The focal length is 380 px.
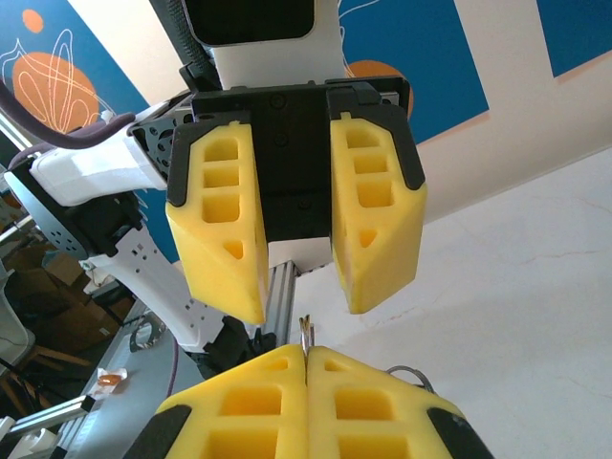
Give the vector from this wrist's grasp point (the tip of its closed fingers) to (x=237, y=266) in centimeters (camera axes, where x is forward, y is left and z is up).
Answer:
(0.2, 1.8, 2.4)

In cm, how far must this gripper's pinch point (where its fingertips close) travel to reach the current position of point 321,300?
62.8

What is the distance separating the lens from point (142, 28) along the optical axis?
2.050ft

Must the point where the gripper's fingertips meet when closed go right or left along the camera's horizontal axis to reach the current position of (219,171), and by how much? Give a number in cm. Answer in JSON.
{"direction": "left", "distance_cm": 2.8}

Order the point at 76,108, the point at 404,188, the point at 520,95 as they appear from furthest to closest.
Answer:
the point at 76,108 > the point at 520,95 > the point at 404,188

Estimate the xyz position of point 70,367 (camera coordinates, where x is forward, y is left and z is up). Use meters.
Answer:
(2.675, 1.681, -0.994)

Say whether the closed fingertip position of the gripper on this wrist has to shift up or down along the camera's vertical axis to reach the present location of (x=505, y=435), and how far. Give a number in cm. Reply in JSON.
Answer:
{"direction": "down", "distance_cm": 18.2}

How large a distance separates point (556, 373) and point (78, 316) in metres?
3.137

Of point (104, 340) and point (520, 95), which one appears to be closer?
point (520, 95)

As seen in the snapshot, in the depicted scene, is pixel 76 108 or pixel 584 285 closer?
pixel 584 285

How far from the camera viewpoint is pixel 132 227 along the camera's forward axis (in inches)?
17.99

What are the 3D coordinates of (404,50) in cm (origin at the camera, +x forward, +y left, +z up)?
(62.1, -16.6, 29.8)

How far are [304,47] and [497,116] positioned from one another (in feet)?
2.130

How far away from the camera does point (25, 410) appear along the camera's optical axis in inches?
85.82

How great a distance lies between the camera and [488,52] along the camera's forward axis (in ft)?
2.019

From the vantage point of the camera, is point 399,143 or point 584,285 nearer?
point 399,143

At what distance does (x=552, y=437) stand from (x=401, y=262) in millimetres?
394

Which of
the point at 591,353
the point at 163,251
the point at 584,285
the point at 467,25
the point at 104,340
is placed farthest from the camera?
the point at 104,340

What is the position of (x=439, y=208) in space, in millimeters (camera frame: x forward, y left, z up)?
(780, -281, 43)

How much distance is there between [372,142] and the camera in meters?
0.125

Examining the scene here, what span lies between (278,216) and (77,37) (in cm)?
68.5

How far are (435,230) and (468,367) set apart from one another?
288 millimetres

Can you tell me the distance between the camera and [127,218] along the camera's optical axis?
0.452 metres

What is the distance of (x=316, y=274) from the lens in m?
0.786

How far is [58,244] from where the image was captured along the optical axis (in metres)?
0.427

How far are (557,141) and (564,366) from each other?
0.460 meters

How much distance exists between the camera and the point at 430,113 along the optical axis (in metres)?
0.674
